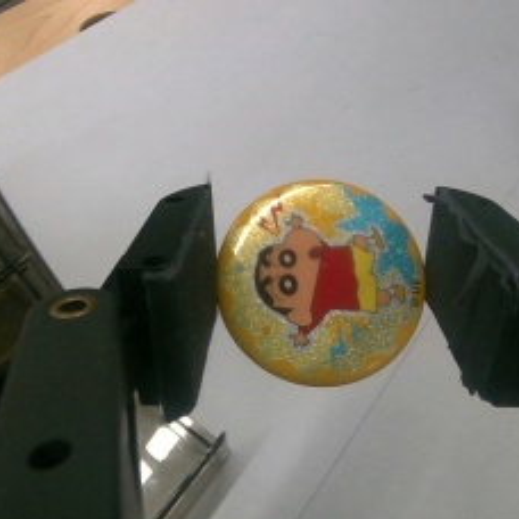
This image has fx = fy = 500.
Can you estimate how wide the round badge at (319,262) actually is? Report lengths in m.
My estimate is 0.038 m.
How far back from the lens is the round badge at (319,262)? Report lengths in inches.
It's about 3.6 in away.
